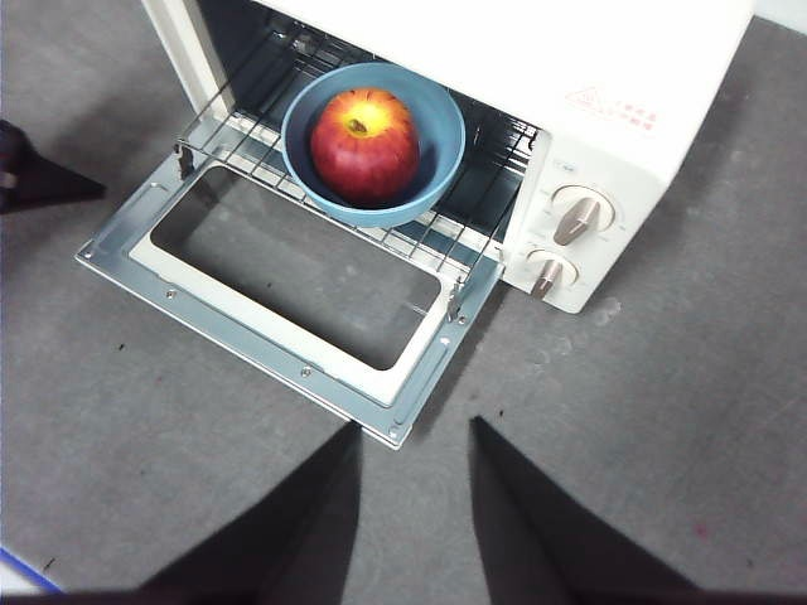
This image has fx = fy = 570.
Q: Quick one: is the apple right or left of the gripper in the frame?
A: Left
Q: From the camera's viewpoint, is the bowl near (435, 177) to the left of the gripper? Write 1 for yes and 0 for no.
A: 0
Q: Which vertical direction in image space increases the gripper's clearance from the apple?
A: Down
